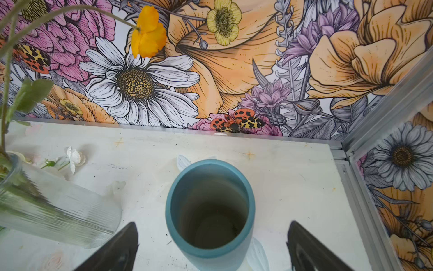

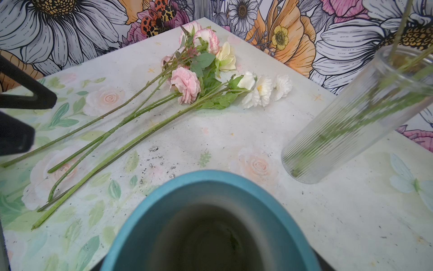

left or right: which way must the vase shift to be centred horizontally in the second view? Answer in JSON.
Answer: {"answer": "left"}
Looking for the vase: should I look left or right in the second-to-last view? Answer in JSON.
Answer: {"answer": "left"}
